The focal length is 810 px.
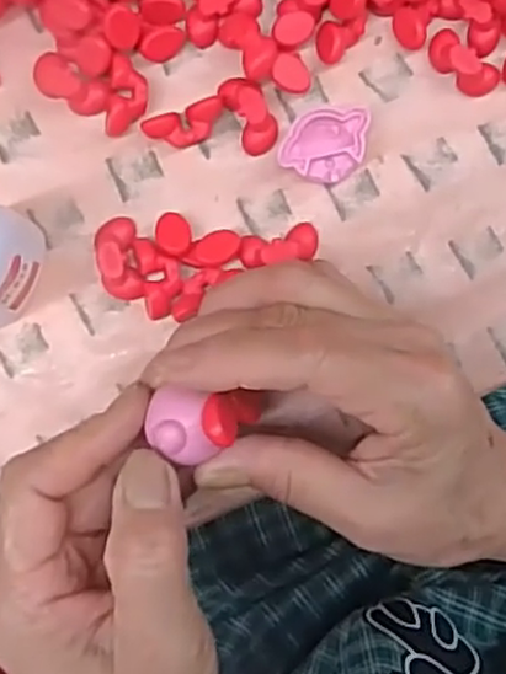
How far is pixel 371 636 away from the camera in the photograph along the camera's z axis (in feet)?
0.97

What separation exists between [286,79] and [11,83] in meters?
0.11

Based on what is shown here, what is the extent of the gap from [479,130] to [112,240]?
0.15m

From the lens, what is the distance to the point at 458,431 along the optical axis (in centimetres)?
25.5

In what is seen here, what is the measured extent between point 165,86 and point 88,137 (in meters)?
0.04

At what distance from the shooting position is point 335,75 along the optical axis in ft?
1.04

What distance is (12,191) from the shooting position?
324mm

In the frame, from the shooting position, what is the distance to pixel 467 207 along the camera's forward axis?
317 millimetres

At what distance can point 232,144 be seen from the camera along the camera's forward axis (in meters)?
0.32

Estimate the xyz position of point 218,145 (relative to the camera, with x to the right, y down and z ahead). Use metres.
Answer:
(-0.013, -0.077, 0.321)

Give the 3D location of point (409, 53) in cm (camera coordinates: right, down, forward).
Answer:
(6.4, -11.6, 31.5)

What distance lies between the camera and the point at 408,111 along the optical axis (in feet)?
1.03

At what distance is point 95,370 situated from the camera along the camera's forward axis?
1.071 feet

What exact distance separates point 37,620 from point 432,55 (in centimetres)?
24.3

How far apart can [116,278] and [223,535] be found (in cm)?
15.9

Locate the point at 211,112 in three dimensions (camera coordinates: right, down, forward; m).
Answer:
(-0.016, -0.088, 0.311)

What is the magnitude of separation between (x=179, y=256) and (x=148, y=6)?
9.9 centimetres

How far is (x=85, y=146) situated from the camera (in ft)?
1.06
